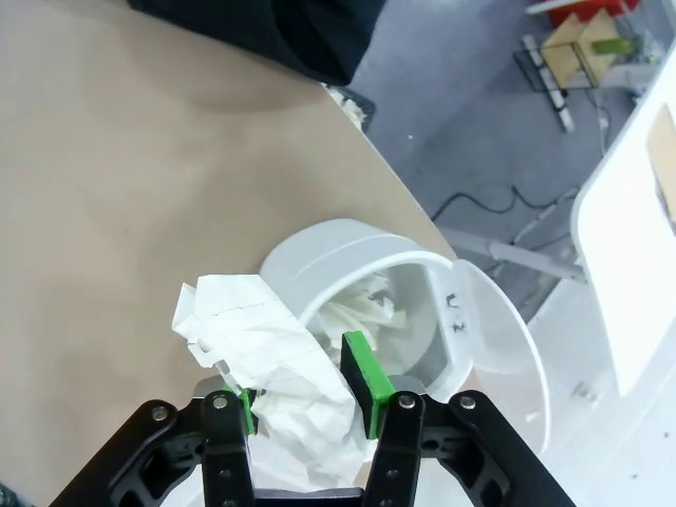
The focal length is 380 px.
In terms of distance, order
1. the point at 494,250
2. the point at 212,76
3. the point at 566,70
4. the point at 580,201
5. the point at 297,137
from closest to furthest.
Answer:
the point at 212,76 → the point at 297,137 → the point at 580,201 → the point at 494,250 → the point at 566,70

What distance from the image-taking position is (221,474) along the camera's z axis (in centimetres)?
7.5

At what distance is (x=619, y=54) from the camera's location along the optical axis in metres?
1.091

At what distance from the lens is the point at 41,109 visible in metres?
0.232

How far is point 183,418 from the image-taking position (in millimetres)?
99

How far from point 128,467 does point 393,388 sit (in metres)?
0.078

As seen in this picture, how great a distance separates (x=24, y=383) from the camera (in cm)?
27.8

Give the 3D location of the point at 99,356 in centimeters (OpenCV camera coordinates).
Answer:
(-22.1, 8.6, 30.1)

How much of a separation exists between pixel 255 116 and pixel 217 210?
8.5 cm

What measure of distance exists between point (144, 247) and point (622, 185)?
67.6cm

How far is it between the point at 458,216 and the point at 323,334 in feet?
4.431

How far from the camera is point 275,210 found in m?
0.326

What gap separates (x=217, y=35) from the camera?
255 millimetres

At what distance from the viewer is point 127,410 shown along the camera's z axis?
322 mm

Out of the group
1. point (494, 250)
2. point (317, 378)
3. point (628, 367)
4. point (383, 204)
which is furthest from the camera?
point (494, 250)

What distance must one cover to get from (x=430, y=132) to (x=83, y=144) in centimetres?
128.5

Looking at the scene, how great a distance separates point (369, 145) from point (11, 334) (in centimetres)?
38.8

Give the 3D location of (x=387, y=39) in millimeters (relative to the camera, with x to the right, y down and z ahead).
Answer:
(172, -796, 1199)

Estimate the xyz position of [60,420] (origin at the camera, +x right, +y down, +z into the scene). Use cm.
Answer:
(-28.7, 16.2, 29.9)

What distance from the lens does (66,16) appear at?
215 mm

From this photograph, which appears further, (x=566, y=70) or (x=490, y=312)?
(x=566, y=70)

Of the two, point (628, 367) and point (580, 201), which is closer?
point (580, 201)

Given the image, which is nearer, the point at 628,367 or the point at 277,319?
the point at 277,319
